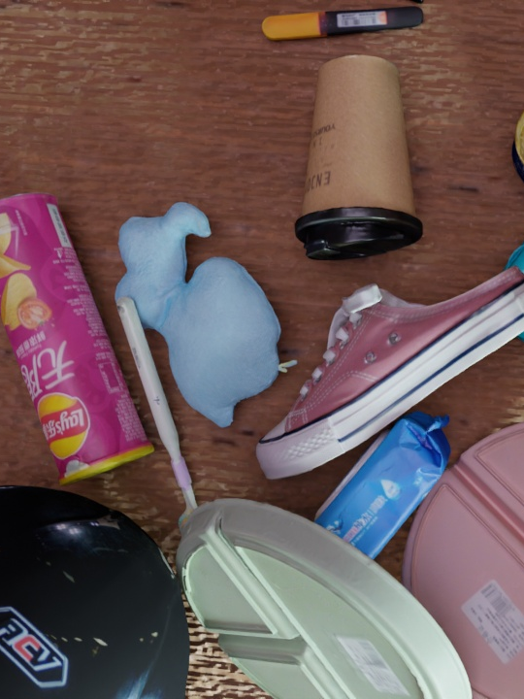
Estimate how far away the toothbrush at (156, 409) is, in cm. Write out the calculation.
Edges: (126, 297), (188, 515)
Physical span parallel to the image plane ≈ 17.2 cm
Apparent span = √((188 - 126)² + (515 - 297)²) = 227 px
Focal length ≈ 890 px
Depth = focal length · physical span / apparent span = 890 · 17.2 / 227 = 67.4 cm
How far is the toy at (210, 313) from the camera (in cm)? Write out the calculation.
Edges: (132, 217), (255, 395)
Physical span parallel to the image plane ≈ 16.3 cm
Apparent span = √((255 - 132)² + (395 - 217)²) = 216 px
Depth = focal length · physical span / apparent span = 890 · 16.3 / 216 = 67.2 cm
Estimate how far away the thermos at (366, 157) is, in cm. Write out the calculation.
Edges: (332, 59), (362, 257)
Physical span parallel to the image plane ≈ 14.6 cm
Apparent span = √((362 - 332)² + (257 - 59)²) = 200 px
Depth = focal length · physical span / apparent span = 890 · 14.6 / 200 = 65.0 cm
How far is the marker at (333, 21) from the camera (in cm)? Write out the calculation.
Edges: (261, 29), (423, 15)
Physical span parallel to the image plane ≈ 12.5 cm
Apparent span = √((423 - 261)² + (29 - 15)²) = 163 px
Depth = focal length · physical span / apparent span = 890 · 12.5 / 163 = 68.3 cm
